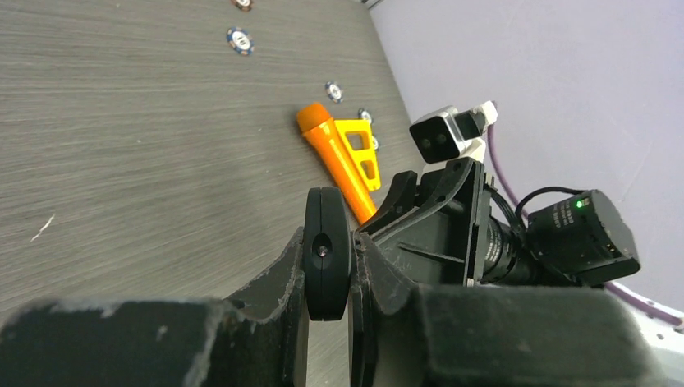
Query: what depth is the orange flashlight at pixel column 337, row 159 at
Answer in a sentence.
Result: I'd say 51.9 cm.
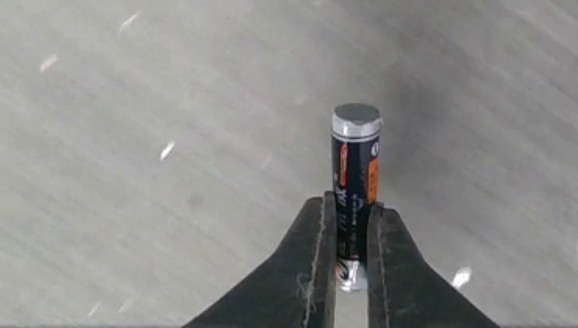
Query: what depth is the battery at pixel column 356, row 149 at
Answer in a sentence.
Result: I'd say 13.2 cm.
